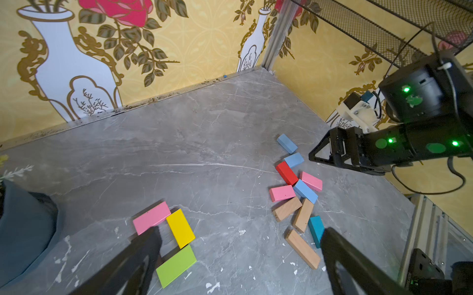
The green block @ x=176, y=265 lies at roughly 28.0 centimeters from the camera.
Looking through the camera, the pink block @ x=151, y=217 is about 30.8 centimeters away.
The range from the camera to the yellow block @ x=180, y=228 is 31.0 centimeters.
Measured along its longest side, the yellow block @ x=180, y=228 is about 6.1 centimeters.
